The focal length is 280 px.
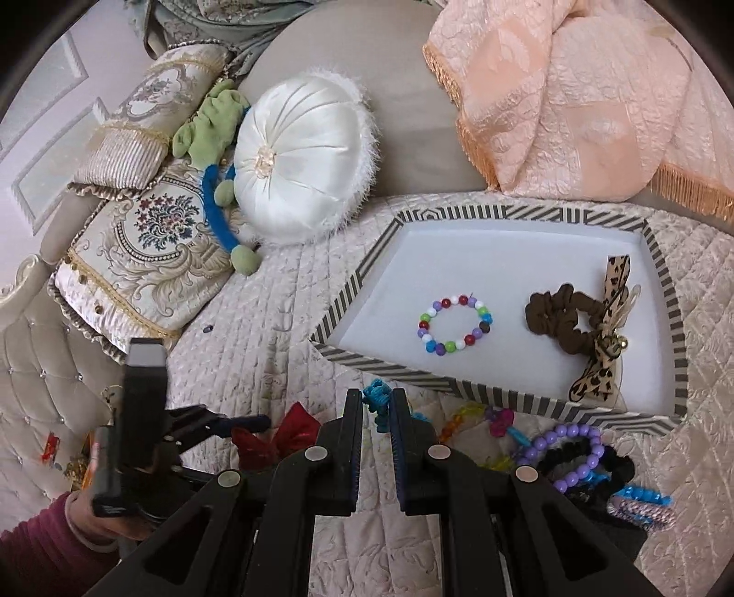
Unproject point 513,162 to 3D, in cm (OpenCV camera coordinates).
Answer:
(21.1, -24.0, 32.5)

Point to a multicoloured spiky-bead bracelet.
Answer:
[453,425]

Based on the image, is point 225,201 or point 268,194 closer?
point 268,194

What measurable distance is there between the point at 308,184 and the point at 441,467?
1.572ft

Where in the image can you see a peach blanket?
(574, 92)

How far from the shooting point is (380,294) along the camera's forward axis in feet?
1.09

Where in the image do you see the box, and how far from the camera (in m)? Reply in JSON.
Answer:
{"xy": [347, 294], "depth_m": 0.312}

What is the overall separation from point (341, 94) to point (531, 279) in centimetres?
43.8

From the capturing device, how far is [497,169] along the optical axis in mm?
364

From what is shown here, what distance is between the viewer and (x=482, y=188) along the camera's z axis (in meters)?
0.43

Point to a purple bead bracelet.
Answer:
(578, 455)

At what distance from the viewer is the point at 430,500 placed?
6.5cm

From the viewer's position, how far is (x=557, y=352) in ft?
0.63

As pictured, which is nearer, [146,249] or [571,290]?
[571,290]

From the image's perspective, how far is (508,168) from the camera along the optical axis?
338 mm

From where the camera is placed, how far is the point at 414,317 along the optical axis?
11.19 inches

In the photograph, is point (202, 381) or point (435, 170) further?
point (435, 170)

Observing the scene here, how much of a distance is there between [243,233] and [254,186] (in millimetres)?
143

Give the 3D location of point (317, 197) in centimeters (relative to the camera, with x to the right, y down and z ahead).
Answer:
(-8.9, -22.0, 44.2)

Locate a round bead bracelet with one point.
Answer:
(454,325)

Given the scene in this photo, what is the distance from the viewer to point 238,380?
1.126 feet

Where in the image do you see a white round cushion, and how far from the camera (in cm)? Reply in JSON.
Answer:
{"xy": [297, 155], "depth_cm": 41.9}

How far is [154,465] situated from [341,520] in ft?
0.46
